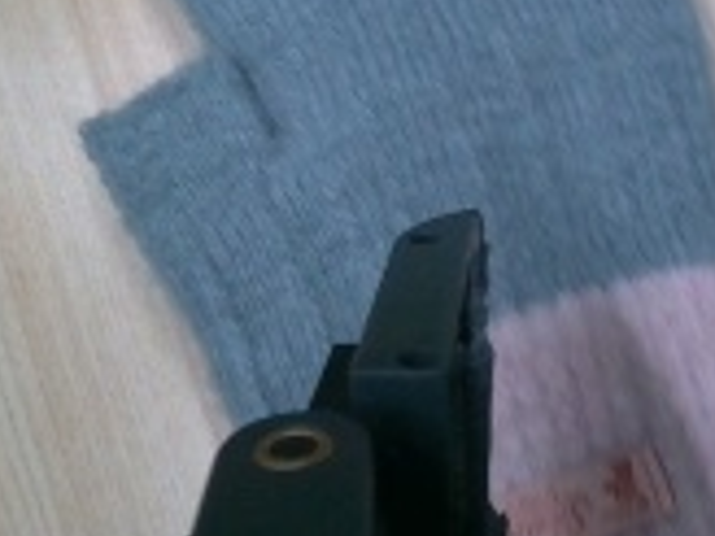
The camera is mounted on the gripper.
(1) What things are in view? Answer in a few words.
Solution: Black gripper, blue-grey and pink knit item, wooden surface
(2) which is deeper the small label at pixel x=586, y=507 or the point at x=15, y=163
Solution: The point at x=15, y=163, it's more distant.
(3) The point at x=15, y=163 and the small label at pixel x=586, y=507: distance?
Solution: The distance is about 0.125 meters.
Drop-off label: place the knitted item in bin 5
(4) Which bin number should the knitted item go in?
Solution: The knitted item should go in bin 5.
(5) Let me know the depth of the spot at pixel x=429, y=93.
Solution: Around 0.165 meters.
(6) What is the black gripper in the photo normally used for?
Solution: It is normally used for grasping and holding objects.
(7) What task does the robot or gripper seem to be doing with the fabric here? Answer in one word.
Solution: Grasping
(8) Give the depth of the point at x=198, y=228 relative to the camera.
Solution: 0.167 meters or so.
